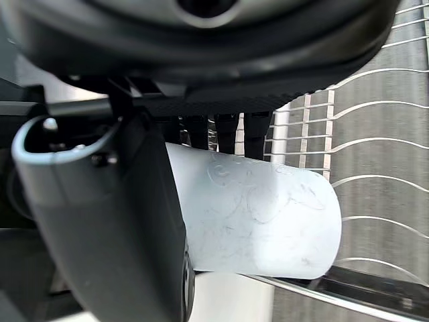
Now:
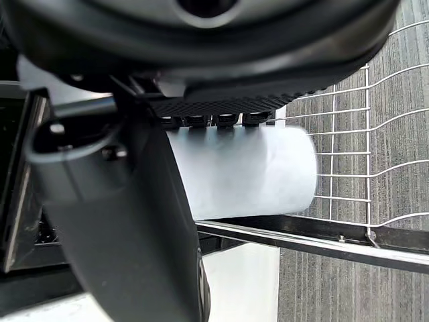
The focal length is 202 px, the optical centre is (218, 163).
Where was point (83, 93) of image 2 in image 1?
moved
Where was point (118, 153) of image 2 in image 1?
on the gripper
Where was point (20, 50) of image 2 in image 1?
on the gripper
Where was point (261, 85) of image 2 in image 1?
on the gripper
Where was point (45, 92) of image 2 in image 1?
on the gripper
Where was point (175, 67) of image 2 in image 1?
on the gripper
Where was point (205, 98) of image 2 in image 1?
on the gripper
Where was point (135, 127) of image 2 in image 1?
on the gripper
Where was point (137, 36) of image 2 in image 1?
on the gripper
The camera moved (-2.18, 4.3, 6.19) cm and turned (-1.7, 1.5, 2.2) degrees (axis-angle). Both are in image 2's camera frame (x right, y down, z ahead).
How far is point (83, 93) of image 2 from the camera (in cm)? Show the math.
In image 1: it moved, so can't triangulate
Depth by eye ≈ 4.7 cm
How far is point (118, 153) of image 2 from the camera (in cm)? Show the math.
In image 1: it moves with the camera, so can't triangulate
Depth by eye ≈ 4.3 cm
